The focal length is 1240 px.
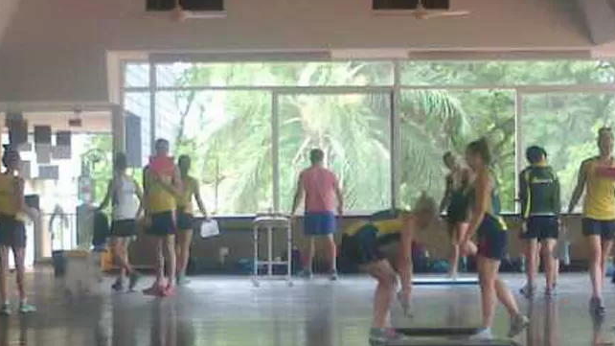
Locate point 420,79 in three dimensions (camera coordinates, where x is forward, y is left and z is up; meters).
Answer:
(17.35, -1.58, 1.32)

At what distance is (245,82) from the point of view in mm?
17395

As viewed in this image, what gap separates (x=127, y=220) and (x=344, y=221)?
402 cm

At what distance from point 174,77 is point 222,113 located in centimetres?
83

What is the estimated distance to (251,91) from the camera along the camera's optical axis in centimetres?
1737

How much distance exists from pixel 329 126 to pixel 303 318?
6.79 metres

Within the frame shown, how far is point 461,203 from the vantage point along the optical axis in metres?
9.18

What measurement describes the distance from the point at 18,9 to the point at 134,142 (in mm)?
2337

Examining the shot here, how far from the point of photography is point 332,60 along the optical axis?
56.7 feet

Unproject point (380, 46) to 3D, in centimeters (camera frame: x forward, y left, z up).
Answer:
(1643, -97, 167)

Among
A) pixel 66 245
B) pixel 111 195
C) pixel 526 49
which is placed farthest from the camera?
pixel 66 245

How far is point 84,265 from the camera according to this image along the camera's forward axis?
14005 millimetres

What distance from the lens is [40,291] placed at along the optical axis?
14071 millimetres

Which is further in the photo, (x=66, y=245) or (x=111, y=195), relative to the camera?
(x=66, y=245)

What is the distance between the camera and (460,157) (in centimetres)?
1716

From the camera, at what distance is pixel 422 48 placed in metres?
16.5

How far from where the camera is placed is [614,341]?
358 inches

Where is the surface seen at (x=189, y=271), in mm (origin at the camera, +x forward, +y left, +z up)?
(16559, 1577, -1316)

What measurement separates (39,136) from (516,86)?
7.27m

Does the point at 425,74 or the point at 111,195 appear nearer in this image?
the point at 111,195

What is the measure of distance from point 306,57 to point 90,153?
190 inches

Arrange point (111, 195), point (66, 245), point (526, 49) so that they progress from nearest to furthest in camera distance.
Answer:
point (111, 195) < point (526, 49) < point (66, 245)
